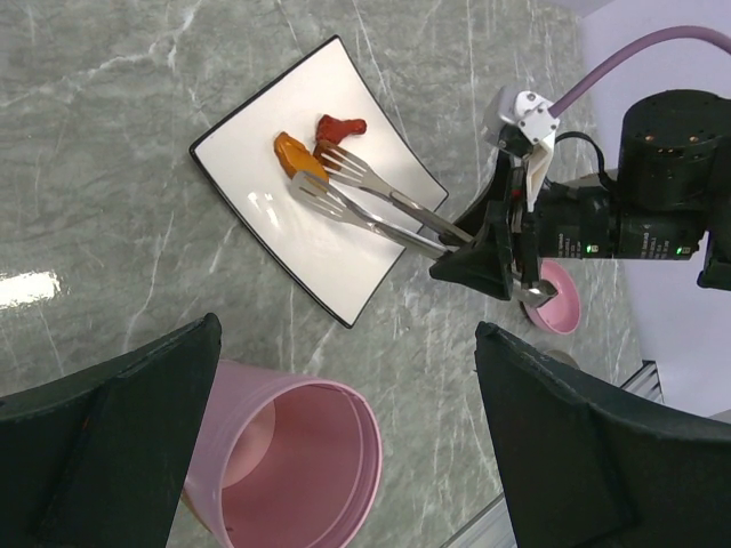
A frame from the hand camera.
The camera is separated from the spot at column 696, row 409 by 0.879 metres.
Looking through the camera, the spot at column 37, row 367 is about 0.302 metres away.
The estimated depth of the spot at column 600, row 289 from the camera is 0.801 metres.
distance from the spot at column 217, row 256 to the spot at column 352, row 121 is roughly 0.196 metres
